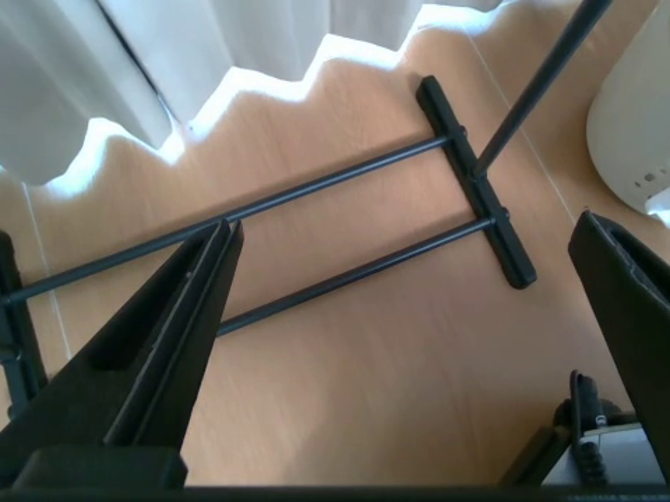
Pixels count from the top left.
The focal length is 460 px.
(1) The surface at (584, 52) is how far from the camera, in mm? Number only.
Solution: 882
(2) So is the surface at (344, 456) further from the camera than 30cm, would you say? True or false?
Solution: True.
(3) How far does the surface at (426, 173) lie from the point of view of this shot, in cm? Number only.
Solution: 80.9
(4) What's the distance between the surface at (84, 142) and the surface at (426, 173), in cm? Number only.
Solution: 59.6
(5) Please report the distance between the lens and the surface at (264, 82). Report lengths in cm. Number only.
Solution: 85.9
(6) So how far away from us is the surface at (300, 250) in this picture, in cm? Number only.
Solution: 77.3
